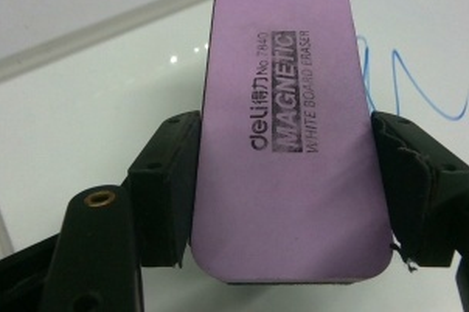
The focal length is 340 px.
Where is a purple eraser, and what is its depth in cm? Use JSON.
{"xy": [292, 225], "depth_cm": 8.2}
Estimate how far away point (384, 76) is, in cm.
20.5
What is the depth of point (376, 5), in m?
0.242
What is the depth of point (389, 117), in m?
0.093
